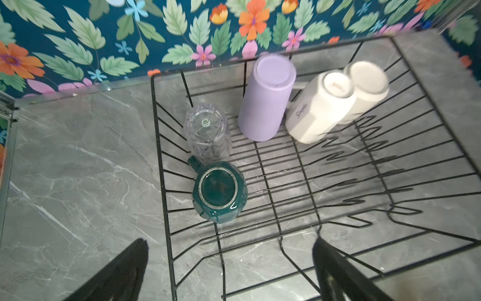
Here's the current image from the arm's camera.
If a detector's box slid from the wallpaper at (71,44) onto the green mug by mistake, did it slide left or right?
Right

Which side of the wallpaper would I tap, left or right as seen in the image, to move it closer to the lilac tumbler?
Left

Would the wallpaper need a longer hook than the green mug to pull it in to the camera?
Yes

